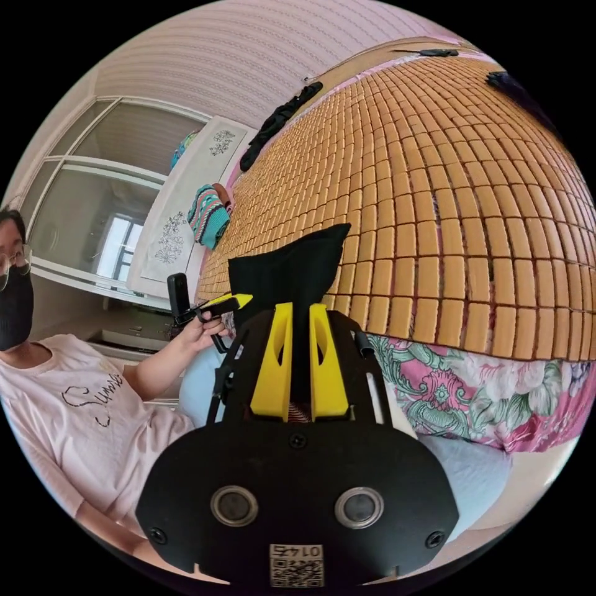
1. Find which of the point at (313, 153) and the point at (266, 392) lies farther from the camera.
The point at (313, 153).
2. Say which is nearer to the lens: the point at (390, 309) or the point at (167, 176).
The point at (390, 309).
3. Give me the depth of the point at (167, 195).
~838 mm.
4. Which of the point at (435, 410) or the point at (164, 180) is the shorter distance from the camera?
The point at (435, 410).
5. Taking depth into account, what's the distance between the point at (435, 410) and the point at (266, 392)?
~148 mm.
6. Calculate the distance from the point at (167, 176) to the point at (313, 153).
~1224 mm.
